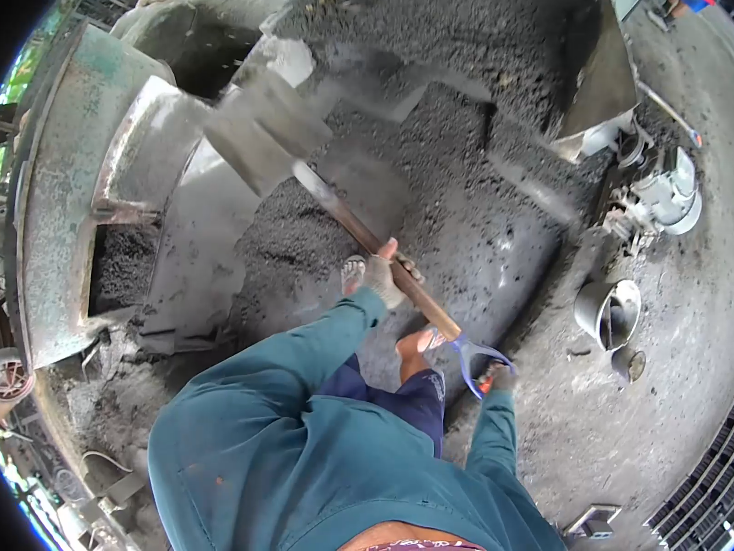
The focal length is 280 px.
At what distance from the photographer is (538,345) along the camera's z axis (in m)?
0.947

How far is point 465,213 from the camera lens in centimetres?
116.6

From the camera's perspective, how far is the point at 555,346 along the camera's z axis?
93.6 centimetres

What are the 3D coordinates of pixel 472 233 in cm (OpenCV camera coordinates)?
(46.0, -18.4, 117.3)

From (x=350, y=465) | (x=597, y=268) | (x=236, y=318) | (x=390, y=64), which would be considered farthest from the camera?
(x=236, y=318)

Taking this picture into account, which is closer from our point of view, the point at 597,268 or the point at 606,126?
the point at 606,126

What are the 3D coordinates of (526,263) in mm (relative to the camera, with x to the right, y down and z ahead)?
(709, -53, 1119)

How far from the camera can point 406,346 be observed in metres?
1.156

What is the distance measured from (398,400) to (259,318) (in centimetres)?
102.8

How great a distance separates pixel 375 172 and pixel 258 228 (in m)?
0.602

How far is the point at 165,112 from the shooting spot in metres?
0.541

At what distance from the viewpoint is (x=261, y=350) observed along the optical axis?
337 mm

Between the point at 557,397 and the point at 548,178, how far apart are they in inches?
38.07

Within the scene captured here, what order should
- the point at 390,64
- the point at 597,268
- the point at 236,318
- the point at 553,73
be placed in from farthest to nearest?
the point at 236,318 → the point at 390,64 → the point at 597,268 → the point at 553,73

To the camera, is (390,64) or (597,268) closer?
(597,268)

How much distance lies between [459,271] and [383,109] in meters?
0.816

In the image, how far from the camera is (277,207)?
123.7 centimetres

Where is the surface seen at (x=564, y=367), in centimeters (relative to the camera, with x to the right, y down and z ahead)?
(83.3, 39.4, 94.1)

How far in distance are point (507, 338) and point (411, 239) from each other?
633mm

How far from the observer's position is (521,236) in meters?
1.119

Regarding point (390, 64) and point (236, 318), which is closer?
point (390, 64)

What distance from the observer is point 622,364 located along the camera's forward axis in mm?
835

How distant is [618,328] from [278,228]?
5.109ft
